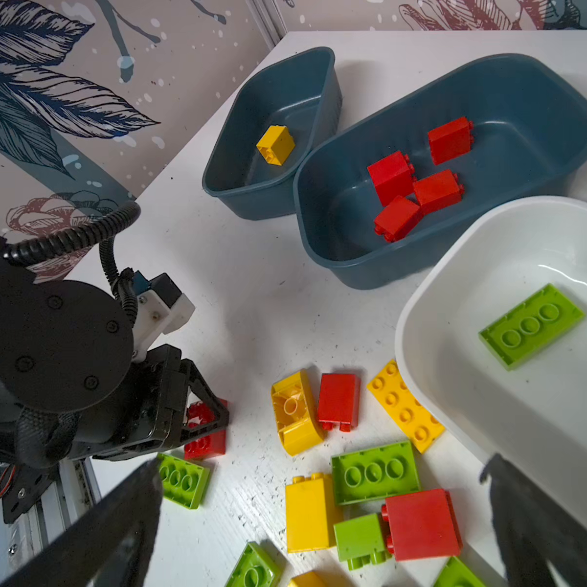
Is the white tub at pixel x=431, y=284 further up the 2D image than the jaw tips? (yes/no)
Yes.

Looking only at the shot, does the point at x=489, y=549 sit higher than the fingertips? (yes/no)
No.

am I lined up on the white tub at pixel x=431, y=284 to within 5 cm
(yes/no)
no

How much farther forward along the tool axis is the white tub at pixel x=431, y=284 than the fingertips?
Approx. 0.150 m.

